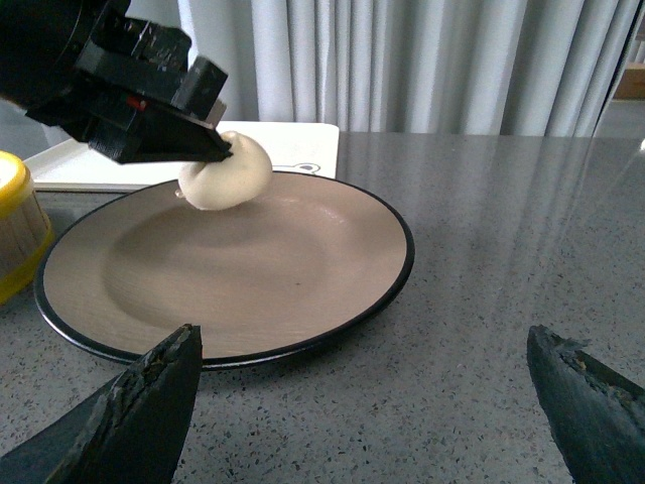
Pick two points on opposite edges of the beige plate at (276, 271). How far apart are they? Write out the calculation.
Actual span ≈ 20.1 cm
Edge pixels: (36, 288), (412, 256)
Span in the image = √((412 − 36)² + (288 − 256)²) = 377 px
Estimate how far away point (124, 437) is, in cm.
6.9
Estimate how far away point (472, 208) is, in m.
0.413
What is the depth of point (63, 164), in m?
0.508
